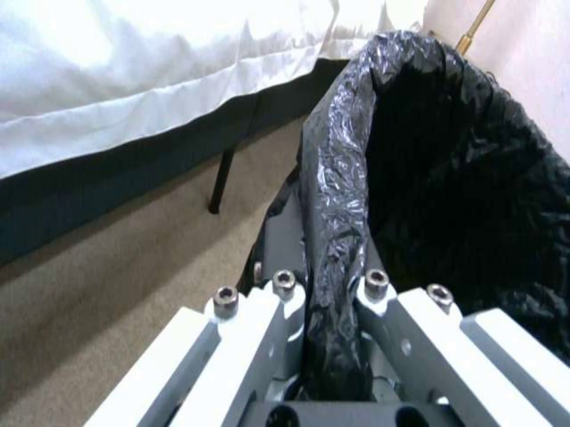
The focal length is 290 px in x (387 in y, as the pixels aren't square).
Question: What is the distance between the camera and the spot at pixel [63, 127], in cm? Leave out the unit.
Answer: 21.2

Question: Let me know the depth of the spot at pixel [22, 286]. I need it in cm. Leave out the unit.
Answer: 45.7

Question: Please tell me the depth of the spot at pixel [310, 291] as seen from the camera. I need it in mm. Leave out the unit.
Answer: 97

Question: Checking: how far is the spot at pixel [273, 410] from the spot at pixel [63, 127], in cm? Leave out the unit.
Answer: 23.4

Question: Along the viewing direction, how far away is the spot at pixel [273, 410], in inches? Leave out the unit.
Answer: 2.4

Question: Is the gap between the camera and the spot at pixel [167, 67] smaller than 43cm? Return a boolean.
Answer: true

